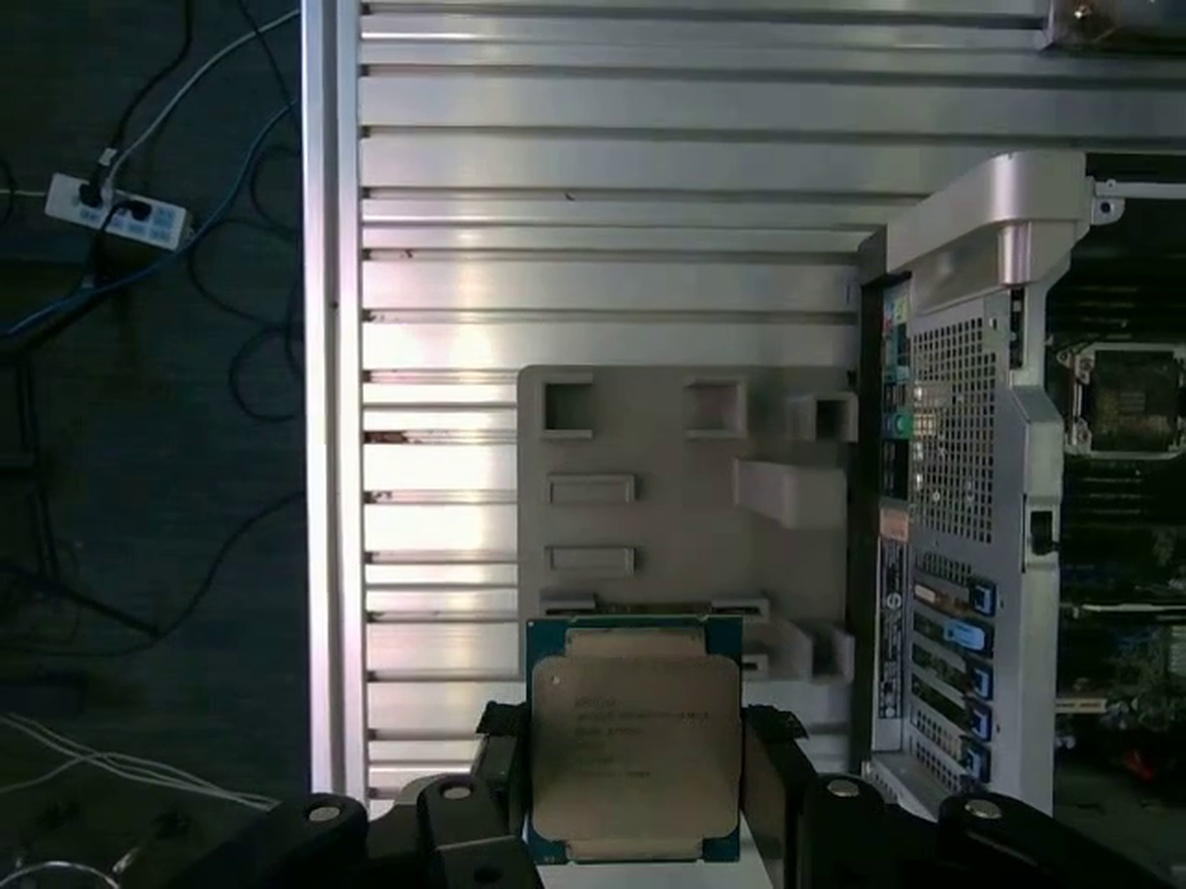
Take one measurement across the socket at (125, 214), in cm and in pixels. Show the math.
Real size ≈ 23.3 cm
Edges: (49, 194), (185, 231)
Size in the image = sqrt((185 - 49)^2 + (231 - 194)^2) = 141 px
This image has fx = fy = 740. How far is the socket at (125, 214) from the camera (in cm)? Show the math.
Distance = focal length * real size / size in the image = 740 * 23.3 / 141 = 122.3 cm
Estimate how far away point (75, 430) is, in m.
1.260
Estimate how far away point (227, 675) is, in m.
1.298
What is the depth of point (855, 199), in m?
0.480
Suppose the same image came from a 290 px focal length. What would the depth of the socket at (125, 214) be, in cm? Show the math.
Distance = focal length * real size / size in the image = 290 * 23.3 / 141 = 47.9 cm
